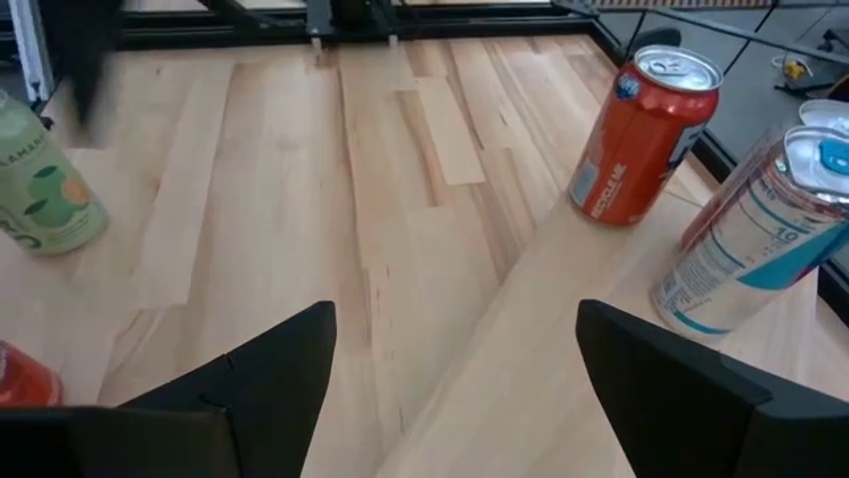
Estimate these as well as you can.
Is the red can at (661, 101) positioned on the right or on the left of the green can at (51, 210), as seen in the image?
right

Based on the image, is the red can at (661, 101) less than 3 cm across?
nope

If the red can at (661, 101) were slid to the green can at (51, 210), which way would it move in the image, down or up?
down

